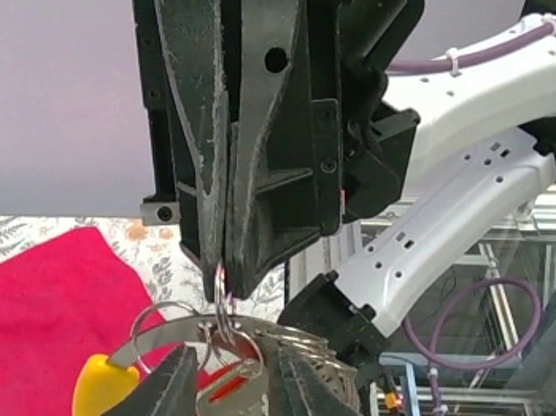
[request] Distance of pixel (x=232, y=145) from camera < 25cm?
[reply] yes
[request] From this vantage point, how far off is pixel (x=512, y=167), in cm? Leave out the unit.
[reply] 50.0
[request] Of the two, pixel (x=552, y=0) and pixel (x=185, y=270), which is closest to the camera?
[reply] pixel (x=552, y=0)
